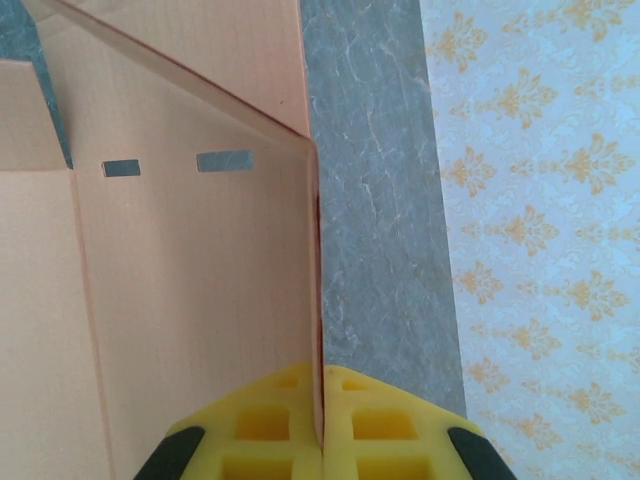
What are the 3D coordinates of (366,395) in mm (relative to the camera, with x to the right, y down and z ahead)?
(8, 30, 75)

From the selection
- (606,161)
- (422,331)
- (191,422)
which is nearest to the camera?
(191,422)

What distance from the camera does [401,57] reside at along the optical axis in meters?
0.40

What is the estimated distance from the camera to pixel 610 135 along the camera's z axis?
0.37 meters

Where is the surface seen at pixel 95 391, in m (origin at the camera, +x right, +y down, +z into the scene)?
(-0.075, 0.051, 0.127)

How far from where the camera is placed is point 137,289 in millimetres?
116

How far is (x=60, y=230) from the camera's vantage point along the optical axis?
0.12 meters

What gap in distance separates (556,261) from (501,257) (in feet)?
0.19

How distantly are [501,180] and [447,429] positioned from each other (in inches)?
16.98

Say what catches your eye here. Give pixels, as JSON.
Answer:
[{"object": "paper box", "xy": [191, 300]}]

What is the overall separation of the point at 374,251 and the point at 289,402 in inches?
12.46

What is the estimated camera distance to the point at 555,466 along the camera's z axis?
52.3cm

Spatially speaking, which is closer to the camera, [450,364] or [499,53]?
[499,53]

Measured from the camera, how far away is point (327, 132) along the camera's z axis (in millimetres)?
323

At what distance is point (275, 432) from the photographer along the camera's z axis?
0.234 ft

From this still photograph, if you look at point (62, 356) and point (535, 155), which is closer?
point (62, 356)

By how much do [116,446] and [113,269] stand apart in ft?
0.20

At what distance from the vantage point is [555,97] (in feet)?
1.25
